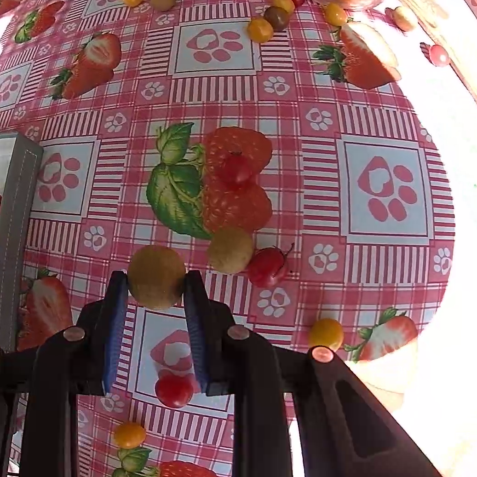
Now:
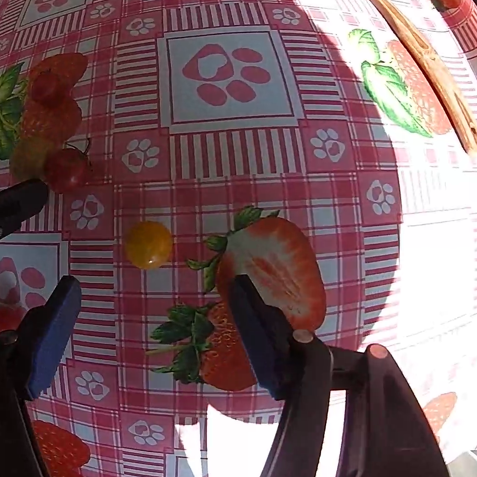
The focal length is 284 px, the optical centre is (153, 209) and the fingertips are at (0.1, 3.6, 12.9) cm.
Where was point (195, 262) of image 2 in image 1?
[348, 346]
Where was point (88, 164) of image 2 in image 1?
[284, 263]
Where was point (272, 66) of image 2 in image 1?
[418, 188]
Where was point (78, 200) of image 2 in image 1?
[267, 291]
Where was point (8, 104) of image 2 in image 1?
[179, 170]
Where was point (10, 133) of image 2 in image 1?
[188, 206]
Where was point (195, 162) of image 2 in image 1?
[362, 269]
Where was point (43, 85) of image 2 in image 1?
[234, 167]
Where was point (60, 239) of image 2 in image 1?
[246, 321]
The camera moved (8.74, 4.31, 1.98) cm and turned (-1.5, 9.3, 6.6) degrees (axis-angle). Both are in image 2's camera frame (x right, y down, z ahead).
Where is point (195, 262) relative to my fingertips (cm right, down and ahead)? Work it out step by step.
Same point in image 1: (348, 346)
Lens distortion: too large to triangulate
Depth ≈ 13.0 cm
Right of the camera = (x − centre x) × depth / focal length = (195 − 153) × 13.0 / 284 = 1.9 cm
Down from the camera = (y − centre y) × depth / focal length = (262 − 209) × 13.0 / 284 = 2.4 cm
Offset = (right, down, depth) − fingertips = (1.9, 2.4, 13.0) − (0.1, 3.6, 12.9) = (1.8, -1.2, 0.1) cm
Would the fingertips close on that exact spot? maybe
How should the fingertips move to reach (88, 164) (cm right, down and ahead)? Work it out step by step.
Same point in image 1: (284, 263)
Lens distortion: too large to triangulate
Depth ≈ 13.9 cm
Right of the camera = (x − centre x) × depth / focal length = (88 − 153) × 13.9 / 284 = -3.2 cm
Down from the camera = (y − centre y) × depth / focal length = (164 − 209) × 13.9 / 284 = -2.2 cm
Offset = (right, down, depth) − fingertips = (-3.2, -2.2, 13.9) − (0.1, 3.6, 12.9) = (-3.3, -5.8, 1.0) cm
Would the fingertips close on that exact spot? no
